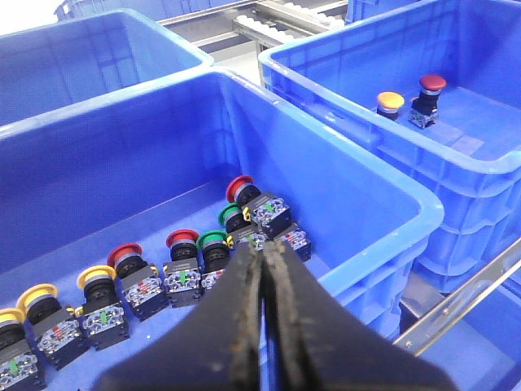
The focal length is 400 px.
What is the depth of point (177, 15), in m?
1.179
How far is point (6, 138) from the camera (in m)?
0.377
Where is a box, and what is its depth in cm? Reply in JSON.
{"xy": [136, 166], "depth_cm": 47.6}
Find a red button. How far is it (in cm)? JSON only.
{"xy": [431, 81], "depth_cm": 61.2}
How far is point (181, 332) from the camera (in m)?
0.072
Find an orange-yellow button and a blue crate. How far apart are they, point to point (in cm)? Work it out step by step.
Orange-yellow button: at (391, 101), depth ≈ 56.9 cm
Blue crate: at (331, 73), depth ≈ 58.5 cm
Gap in the image plane ≈ 9.3 cm
Depth gap = 58.5 − 56.9 = 1.6 cm
Distance = √(gap in the image plane² + depth gap²) = √(9.3² + 1.6²) = 9.4 cm
